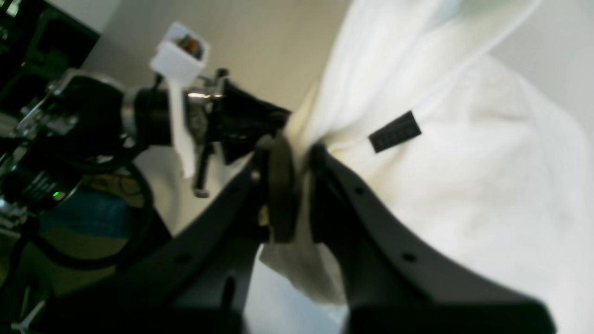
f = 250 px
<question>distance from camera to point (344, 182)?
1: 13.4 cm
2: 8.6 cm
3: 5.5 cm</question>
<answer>2: 8.6 cm</answer>
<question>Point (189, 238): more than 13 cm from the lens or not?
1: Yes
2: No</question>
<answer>2: No</answer>
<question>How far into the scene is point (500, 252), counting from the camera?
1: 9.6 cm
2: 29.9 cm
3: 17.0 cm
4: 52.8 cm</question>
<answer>3: 17.0 cm</answer>
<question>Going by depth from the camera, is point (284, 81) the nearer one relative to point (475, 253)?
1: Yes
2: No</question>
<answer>2: No</answer>
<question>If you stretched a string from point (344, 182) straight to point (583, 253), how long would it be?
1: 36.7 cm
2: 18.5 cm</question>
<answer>2: 18.5 cm</answer>
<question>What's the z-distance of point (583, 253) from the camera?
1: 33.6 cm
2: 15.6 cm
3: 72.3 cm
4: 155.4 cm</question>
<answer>2: 15.6 cm</answer>
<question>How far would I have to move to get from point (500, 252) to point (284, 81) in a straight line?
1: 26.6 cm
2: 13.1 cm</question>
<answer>1: 26.6 cm</answer>
